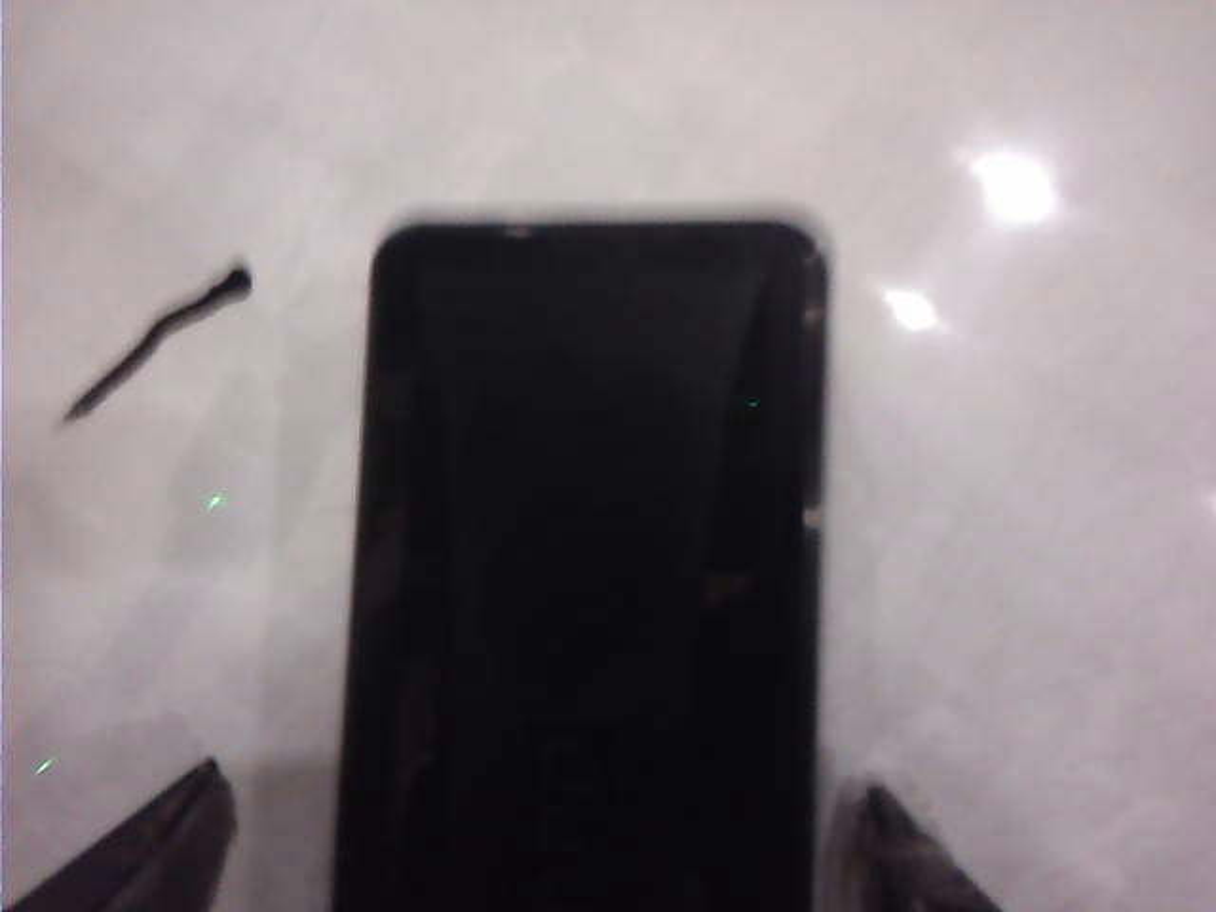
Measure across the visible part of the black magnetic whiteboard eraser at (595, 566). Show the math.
Real span ≈ 6.0 cm
Edges: (354, 561), (819, 572)
Span in the image = √((819 − 354)² + (572 − 561)²) = 465 px
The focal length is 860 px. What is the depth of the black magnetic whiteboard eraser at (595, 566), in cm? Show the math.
Distance from the camera = focal length × real span ÷ span in the image = 860 × 6.0 ÷ 465 = 11.1 cm
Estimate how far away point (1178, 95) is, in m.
0.106
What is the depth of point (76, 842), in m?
0.130
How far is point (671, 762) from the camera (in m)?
0.104
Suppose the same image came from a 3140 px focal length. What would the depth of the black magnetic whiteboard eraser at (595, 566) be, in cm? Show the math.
Distance from the camera = focal length × real span ÷ span in the image = 3140 × 6.0 ÷ 465 = 40.5 cm
